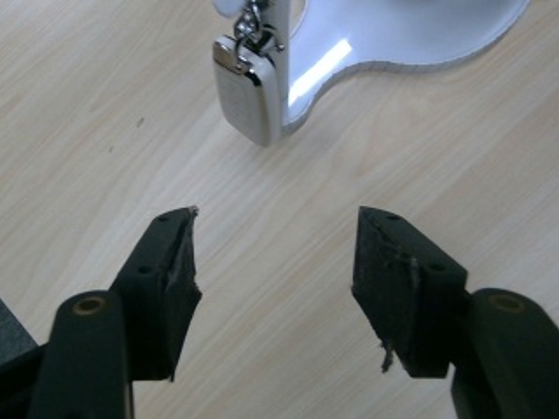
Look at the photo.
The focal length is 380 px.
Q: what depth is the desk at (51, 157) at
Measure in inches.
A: 11.8 in
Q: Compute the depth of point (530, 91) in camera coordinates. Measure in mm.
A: 295 mm
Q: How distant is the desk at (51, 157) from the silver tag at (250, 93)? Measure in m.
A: 0.201 m
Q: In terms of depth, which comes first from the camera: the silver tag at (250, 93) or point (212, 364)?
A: the silver tag at (250, 93)
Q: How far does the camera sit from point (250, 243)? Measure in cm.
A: 29.5 cm
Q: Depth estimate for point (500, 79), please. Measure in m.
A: 0.295 m
